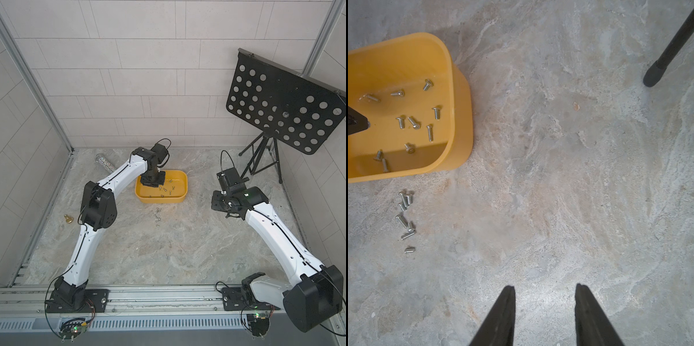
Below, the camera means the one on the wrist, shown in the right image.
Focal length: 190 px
With respect to the gripper tips, the lateral displacement of the screws at (x=413, y=122) is 213 mm to the left.
The forward distance from the fingertips along the approach axis to the screws at (x=413, y=122) is 256 mm.
To aim directly at the screws at (x=413, y=122), the end effector must shift, in its own camera frame, up.
